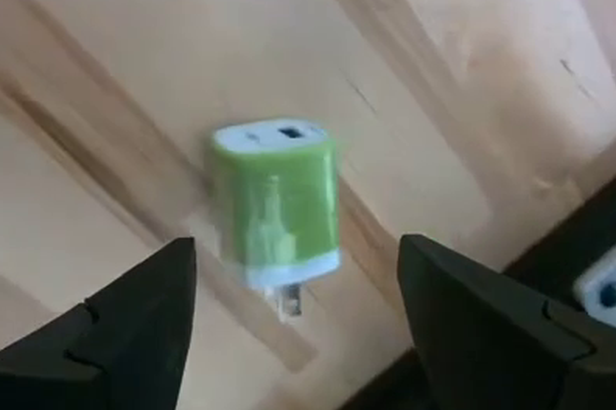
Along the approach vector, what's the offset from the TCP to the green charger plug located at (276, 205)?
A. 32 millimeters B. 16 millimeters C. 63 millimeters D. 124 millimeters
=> B
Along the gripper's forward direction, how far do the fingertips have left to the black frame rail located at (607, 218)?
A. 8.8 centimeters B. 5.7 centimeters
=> B
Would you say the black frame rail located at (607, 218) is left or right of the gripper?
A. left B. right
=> B
